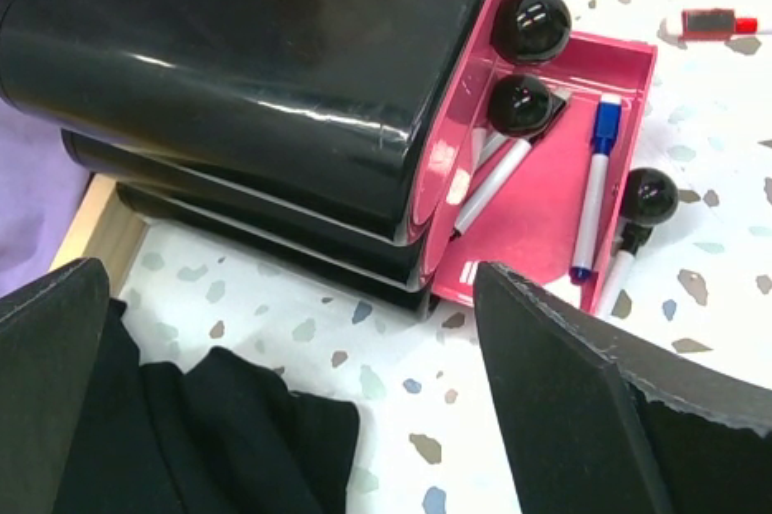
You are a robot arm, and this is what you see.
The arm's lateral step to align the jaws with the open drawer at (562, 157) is 15 cm right.
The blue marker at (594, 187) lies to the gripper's right.
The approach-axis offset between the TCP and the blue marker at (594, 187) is 14 cm.
